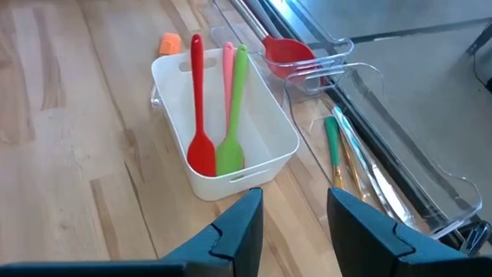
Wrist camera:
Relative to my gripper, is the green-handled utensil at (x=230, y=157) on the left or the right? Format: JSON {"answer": "left"}
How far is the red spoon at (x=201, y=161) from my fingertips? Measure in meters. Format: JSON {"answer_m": 0.278}
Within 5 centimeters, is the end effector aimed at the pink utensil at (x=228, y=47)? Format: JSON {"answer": false}
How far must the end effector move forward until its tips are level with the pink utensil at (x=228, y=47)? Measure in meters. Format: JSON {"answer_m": 0.342}
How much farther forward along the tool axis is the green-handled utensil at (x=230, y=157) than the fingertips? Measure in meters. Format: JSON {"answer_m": 0.254}
